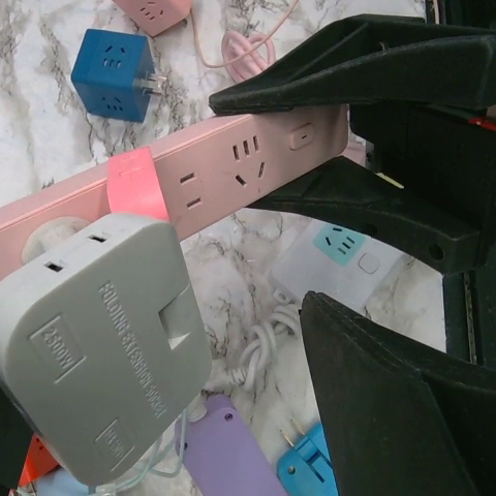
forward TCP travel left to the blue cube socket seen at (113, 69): 0.28 meters
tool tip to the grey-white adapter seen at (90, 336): 0.06 meters
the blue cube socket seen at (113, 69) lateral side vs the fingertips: Left
